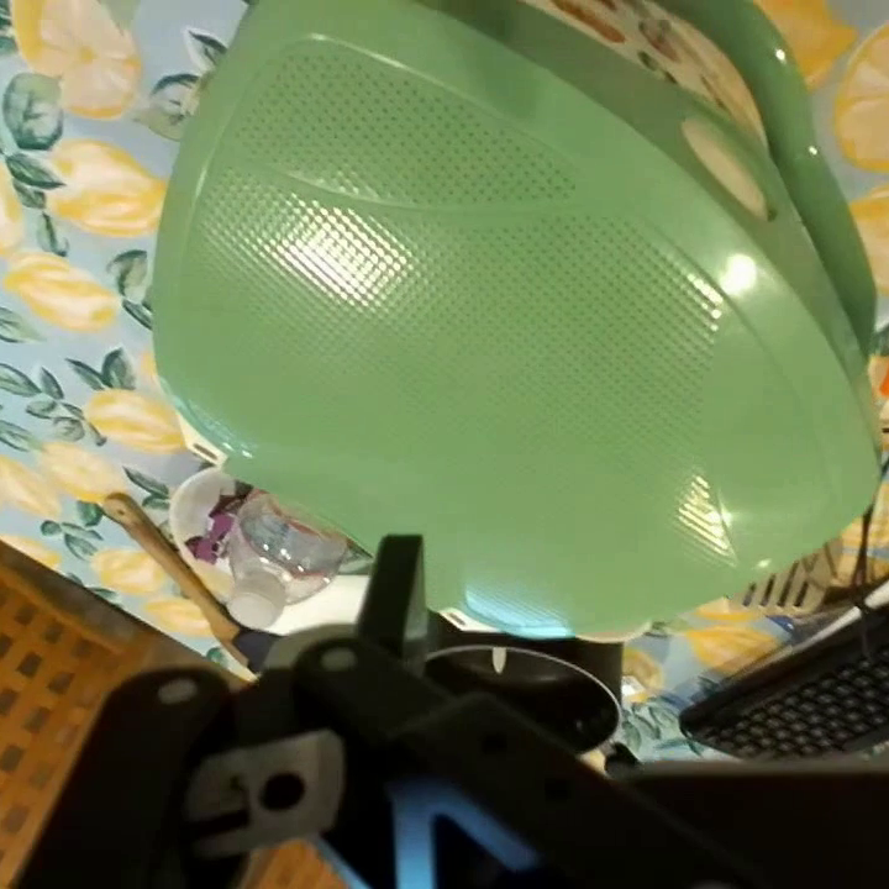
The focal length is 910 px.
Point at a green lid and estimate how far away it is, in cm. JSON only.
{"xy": [498, 332], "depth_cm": 30.0}
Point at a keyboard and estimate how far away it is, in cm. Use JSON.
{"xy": [841, 692], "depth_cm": 70.4}
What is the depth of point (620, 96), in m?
0.265
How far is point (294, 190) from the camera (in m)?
0.283
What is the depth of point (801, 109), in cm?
37.7
